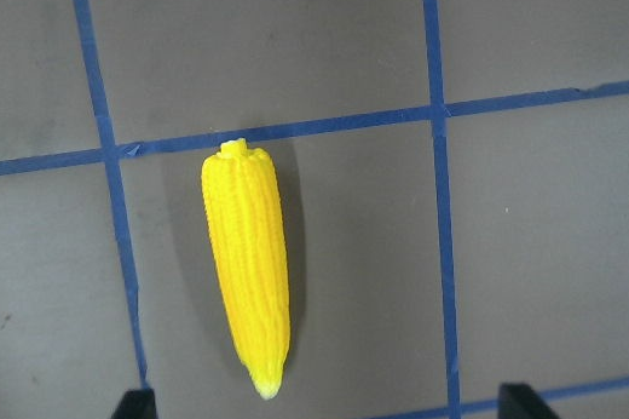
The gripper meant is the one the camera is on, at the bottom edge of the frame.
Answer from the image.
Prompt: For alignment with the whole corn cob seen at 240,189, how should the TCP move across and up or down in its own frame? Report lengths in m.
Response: You'd move 0.041 metres left and 0.041 metres up.

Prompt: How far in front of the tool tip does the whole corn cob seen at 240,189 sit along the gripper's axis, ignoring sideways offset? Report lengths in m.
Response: 0.206 metres or so.

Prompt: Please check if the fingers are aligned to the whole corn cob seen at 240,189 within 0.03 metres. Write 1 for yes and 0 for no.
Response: 0

